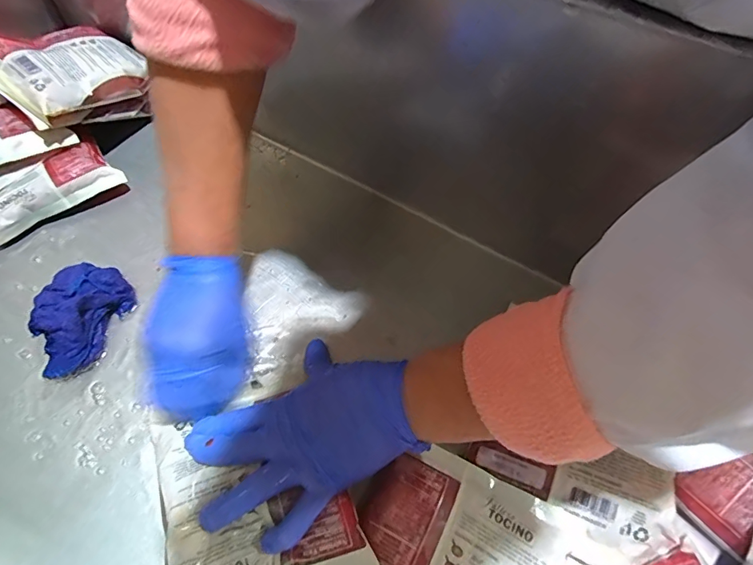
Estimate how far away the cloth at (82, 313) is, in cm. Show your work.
Edge pixels: (129, 282), (42, 376)
Actual size ≈ 11.3 cm
Size in the image = √((129 - 42)² + (376 - 282)²) = 128 px
Focal length ≈ 450 px
Distance = focal length · actual size / size in the image = 450 · 11.3 / 128 = 39.7 cm
